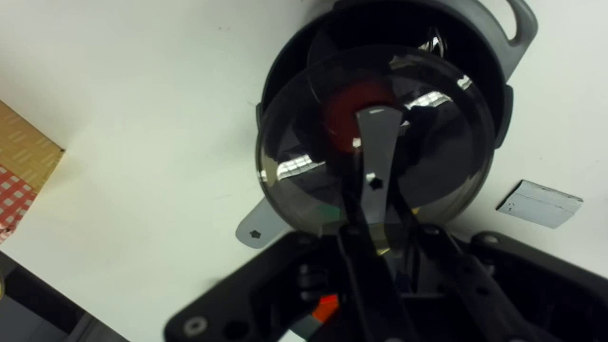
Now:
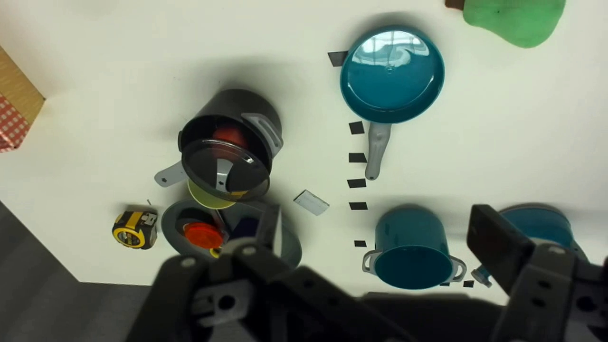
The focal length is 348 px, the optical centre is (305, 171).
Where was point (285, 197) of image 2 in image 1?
[477, 208]
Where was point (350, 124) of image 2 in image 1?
out of view
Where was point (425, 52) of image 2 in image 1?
out of view
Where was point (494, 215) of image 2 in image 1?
on the gripper
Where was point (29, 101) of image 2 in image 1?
[34, 156]
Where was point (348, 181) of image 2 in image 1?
out of view
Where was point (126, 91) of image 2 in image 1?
[156, 90]
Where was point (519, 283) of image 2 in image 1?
on the gripper
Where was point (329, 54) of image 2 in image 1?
out of view
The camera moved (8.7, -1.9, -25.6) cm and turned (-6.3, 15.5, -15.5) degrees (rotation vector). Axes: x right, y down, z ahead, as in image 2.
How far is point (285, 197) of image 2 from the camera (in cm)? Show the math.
Same point in image 1: (477, 208)
Lens distortion: small
Corrected for the turn = (477, 208) rotated by (6.3, -15.5, 15.5) degrees = (362, 197)
Parallax in x = 362 - 285 = 77 px
Pixels from centre = 362 - 305 = 57 px
Depth = (focal length · move right - pixels from centre · move ahead) / parallax = (348 · 8.7 - 57 · (-25.6)) / 77 = (3027.6 - (-1459.2)) / 77 = 4486.8 / 77 = 58.3 cm
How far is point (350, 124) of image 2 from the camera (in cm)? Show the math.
Same point in image 1: out of view, so can't triangulate
Depth ≈ 46.8 cm
